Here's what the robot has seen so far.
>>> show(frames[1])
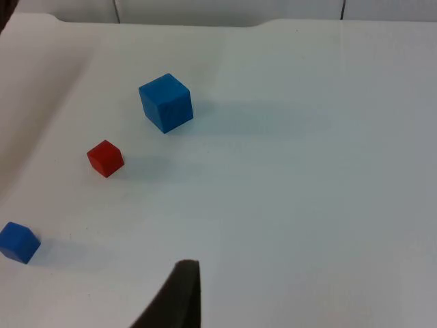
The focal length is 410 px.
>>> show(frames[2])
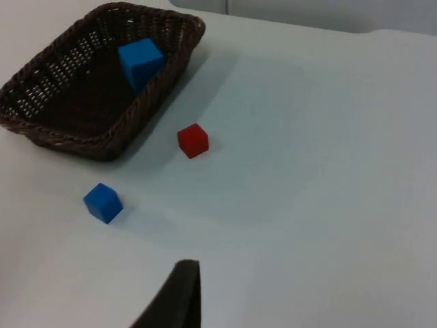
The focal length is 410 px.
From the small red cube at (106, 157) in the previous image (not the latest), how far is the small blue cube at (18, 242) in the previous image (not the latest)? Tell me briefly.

I'd say 13.3 cm.

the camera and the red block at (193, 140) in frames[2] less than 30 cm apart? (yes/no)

No

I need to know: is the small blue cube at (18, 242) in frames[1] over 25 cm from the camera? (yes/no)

Yes

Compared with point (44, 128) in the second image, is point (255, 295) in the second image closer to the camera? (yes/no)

Yes

